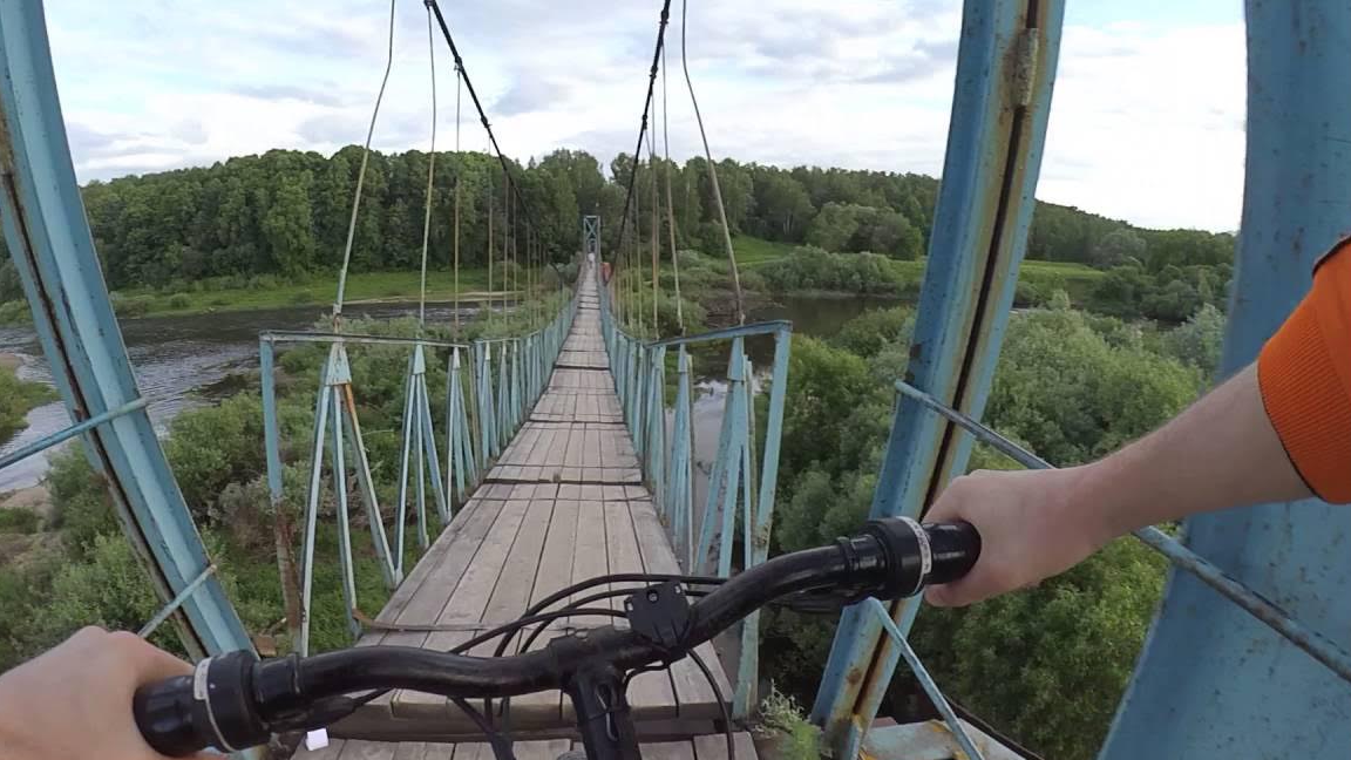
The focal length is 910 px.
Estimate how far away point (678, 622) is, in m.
0.71
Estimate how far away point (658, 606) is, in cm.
71.1
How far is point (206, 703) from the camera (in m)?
0.64
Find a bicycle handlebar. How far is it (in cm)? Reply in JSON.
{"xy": [680, 625], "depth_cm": 70.8}
